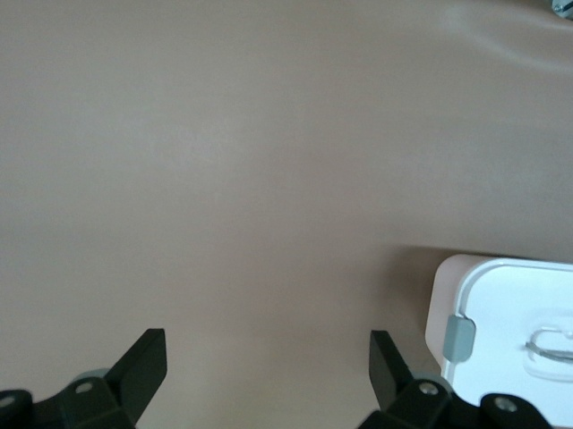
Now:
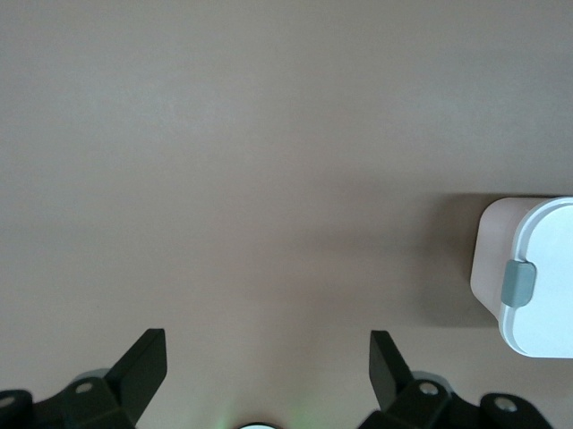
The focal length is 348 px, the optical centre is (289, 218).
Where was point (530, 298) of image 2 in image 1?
[470, 355]
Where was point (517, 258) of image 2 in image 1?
[457, 314]
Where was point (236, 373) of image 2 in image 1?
[189, 406]
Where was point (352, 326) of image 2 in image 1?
[307, 369]
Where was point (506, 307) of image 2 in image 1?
[447, 362]
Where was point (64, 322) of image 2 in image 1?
[25, 338]
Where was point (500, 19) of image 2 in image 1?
[456, 91]
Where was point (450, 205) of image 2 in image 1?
[408, 256]
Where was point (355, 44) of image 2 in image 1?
[324, 102]
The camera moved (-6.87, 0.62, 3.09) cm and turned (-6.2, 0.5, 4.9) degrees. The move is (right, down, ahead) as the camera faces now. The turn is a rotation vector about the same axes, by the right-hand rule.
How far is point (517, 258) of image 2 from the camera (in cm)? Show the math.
Same point in image 1: (457, 314)
Lens distortion: small
Without the rotation = (457, 314) rotated by (6.2, -0.5, -4.9) degrees = (456, 260)
Parallax in x = 456 - 517 = -61 px
Pixels from centre = 456 - 289 = 167 px
Depth = (focal length * move right - pixels from centre * move ahead) / parallax = (348 * (-6.87) - 167 * 3.09) / (-61) = (-2390.76 - 516.03) / (-61) = -2906.79 / (-61) = 47.7 cm
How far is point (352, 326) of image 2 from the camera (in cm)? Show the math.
Same point in image 1: (307, 369)
Lens distortion: small
Without the rotation = (307, 369) rotated by (6.2, -0.5, -4.9) degrees = (314, 324)
Parallax in x = 314 - 352 = -38 px
Pixels from centre = 314 - 289 = 25 px
Depth = (focal length * move right - pixels from centre * move ahead) / parallax = (348 * (-6.87) - 25 * 3.09) / (-38) = (-2390.76 - 77.25) / (-38) = -2468.01 / (-38) = 64.9 cm
